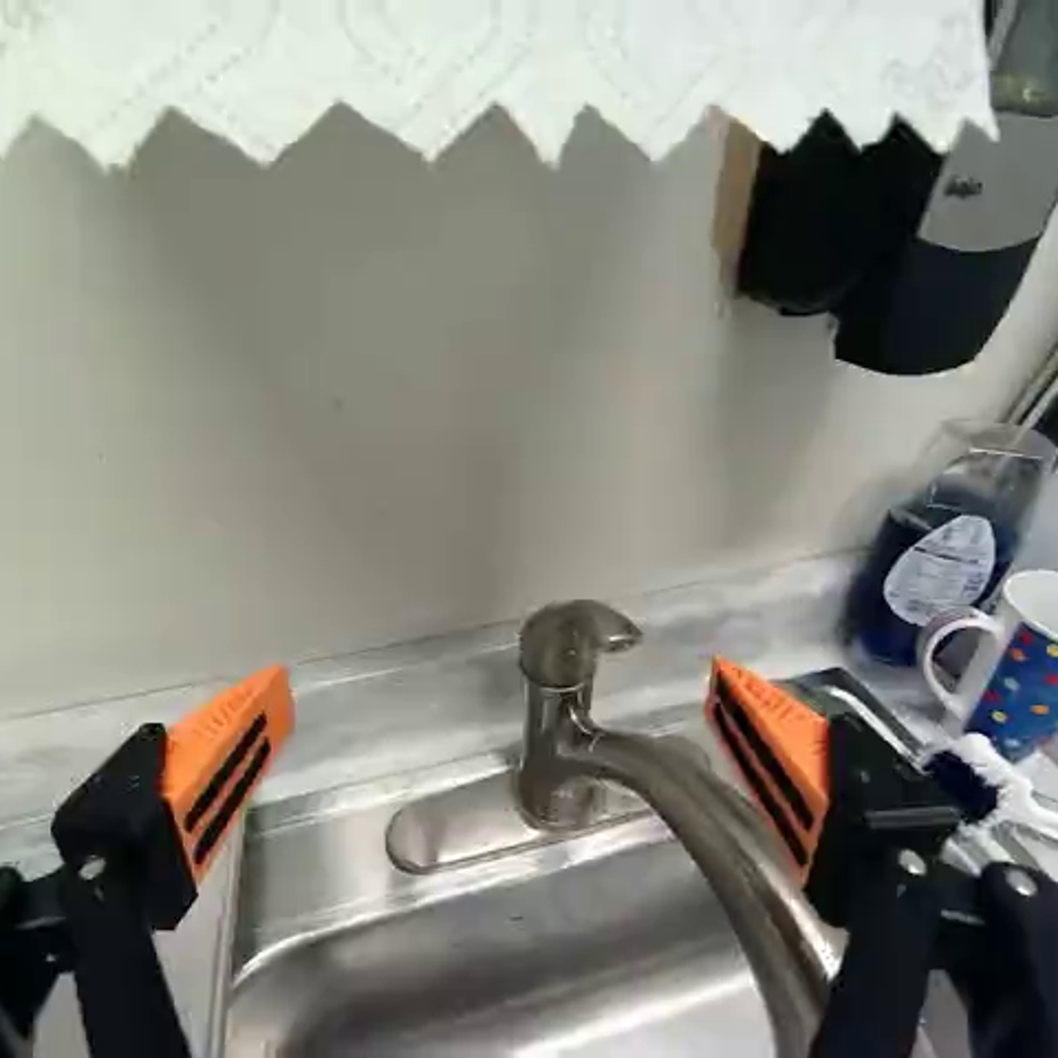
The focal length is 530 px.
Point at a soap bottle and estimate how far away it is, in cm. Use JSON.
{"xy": [946, 541], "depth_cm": 39.5}
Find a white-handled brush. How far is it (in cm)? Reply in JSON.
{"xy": [995, 794], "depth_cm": 35.5}
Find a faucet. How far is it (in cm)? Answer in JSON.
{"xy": [574, 754], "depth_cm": 30.8}
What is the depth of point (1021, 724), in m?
0.39
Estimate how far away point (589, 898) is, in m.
0.41
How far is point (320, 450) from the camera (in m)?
0.32
